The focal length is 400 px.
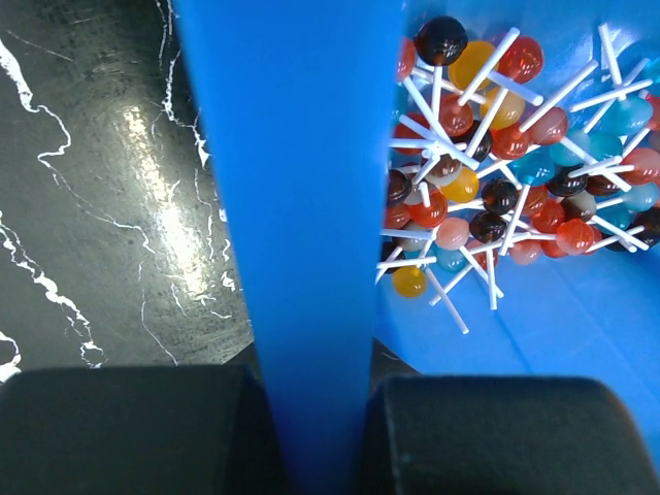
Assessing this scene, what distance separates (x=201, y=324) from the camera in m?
0.252

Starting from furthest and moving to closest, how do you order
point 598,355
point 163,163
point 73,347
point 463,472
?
point 73,347, point 163,163, point 598,355, point 463,472

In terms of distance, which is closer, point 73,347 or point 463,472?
point 463,472

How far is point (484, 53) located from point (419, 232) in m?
0.067

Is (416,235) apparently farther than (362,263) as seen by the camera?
Yes

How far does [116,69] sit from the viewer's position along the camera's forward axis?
180mm

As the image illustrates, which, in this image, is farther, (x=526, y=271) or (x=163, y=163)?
(x=163, y=163)

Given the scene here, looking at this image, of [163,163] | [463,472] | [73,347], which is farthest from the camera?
[73,347]

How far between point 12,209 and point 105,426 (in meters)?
0.215

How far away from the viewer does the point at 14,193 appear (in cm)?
19.0

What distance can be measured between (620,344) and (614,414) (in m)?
0.152

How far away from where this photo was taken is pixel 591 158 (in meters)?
0.153

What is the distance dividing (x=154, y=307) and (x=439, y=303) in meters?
0.166

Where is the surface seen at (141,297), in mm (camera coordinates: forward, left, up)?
(232, 110, -27)

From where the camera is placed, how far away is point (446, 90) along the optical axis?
0.478ft

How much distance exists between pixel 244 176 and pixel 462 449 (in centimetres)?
2.7

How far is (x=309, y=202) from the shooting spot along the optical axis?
36mm

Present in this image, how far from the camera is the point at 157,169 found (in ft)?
0.671

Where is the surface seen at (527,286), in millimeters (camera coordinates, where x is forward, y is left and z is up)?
(170, -83, -15)

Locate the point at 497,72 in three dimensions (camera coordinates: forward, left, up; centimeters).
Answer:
(14.3, -6.0, 6.4)

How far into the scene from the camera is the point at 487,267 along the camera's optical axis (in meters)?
0.170

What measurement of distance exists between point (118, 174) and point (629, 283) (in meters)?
0.242

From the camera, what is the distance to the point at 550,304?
0.163m
